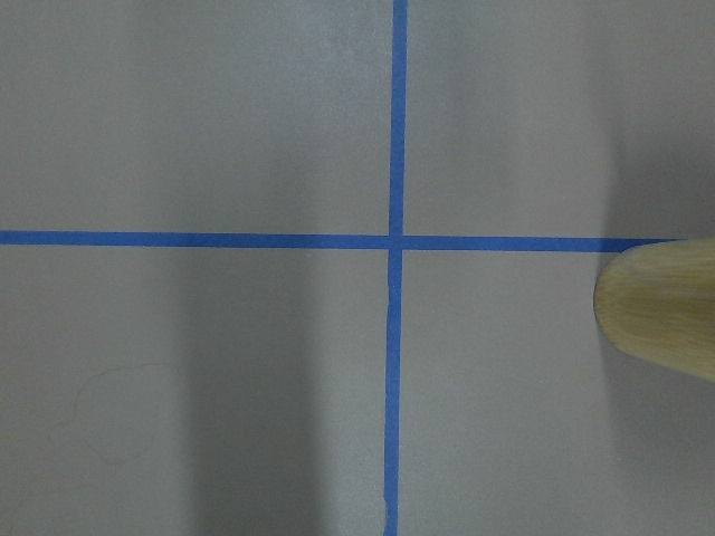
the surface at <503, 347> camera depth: 36.6 centimeters
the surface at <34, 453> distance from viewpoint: 37.7 centimeters
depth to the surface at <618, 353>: 36.4 centimeters
